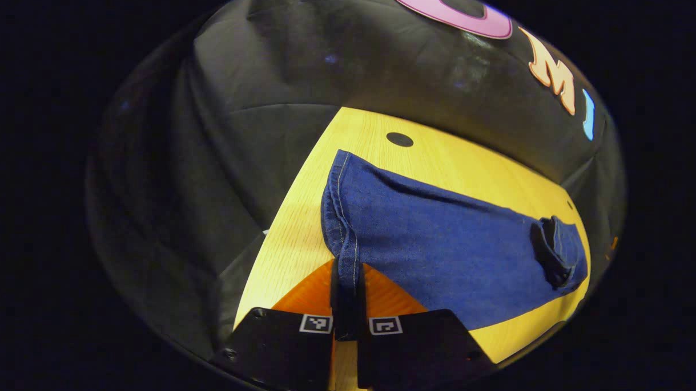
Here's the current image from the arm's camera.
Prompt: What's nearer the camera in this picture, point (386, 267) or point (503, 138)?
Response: Point (386, 267).

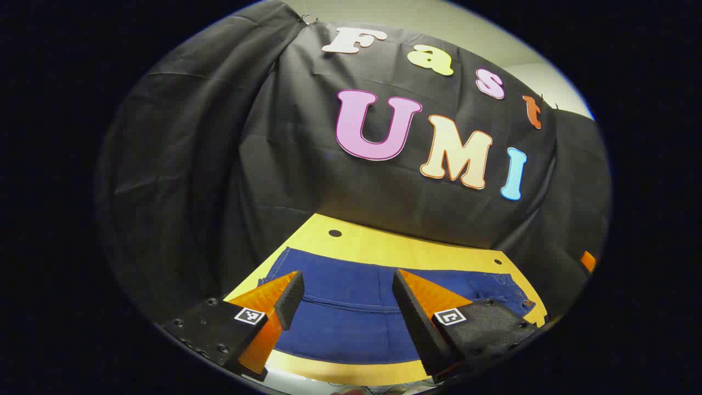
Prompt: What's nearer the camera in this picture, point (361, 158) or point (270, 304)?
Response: Point (270, 304).

